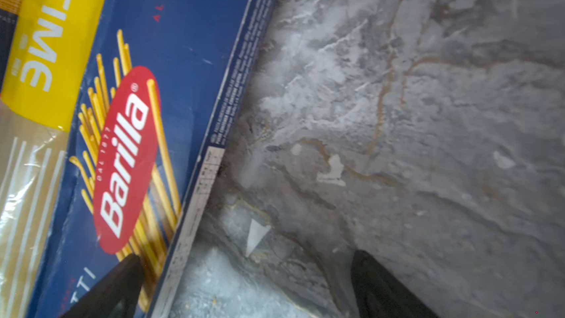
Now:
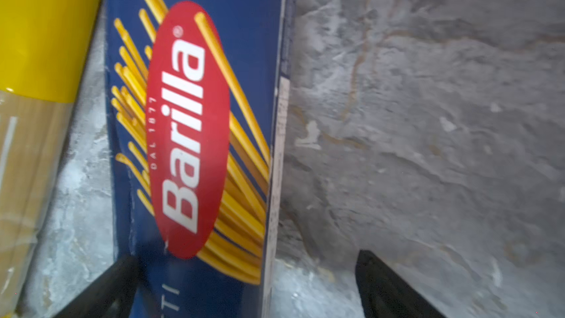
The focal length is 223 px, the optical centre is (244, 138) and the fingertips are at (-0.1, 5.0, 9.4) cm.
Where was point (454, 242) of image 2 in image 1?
[530, 311]
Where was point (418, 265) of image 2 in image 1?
out of view
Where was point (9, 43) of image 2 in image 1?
[63, 90]
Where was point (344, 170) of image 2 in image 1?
[374, 210]
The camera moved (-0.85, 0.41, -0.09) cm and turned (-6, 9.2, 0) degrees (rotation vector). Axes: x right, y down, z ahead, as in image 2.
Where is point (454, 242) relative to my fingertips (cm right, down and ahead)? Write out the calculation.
In image 1: (530, 311)
Lens distortion: small
Without the rotation = (530, 311) rotated by (6, -9.2, 0) degrees = (438, 254)
Shift in x = 438 − 454 = -16 px
Pixels from centre = 438 − 244 = 194 px
Depth = (focal length × move right − pixels from centre × move ahead) / shift = (223 × (-0.85) − 194 × (-0.09)) / (-16) = (-189.55 − (-17.46)) / (-16) = -172.09 / (-16) = 10.8 cm
Right of the camera ≈ 10.3 cm
Down from the camera ≈ 4.7 cm
From the fingertips = (right, down, depth) − fingertips = (10.3, 4.7, 10.8) − (-0.1, 5.0, 9.4) = (10.4, -0.3, 1.4) cm
Between the fingers? no
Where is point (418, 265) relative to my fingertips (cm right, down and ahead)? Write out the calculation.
In image 1: out of view, so can't triangulate
Estimated depth ≈ 10.7 cm
Right of the camera ≈ 8.4 cm
Down from the camera ≈ 5.7 cm
From the fingertips = (right, down, depth) − fingertips = (8.4, 5.7, 10.7) − (-0.1, 5.0, 9.4) = (8.5, 0.7, 1.3) cm
Between the fingers? no
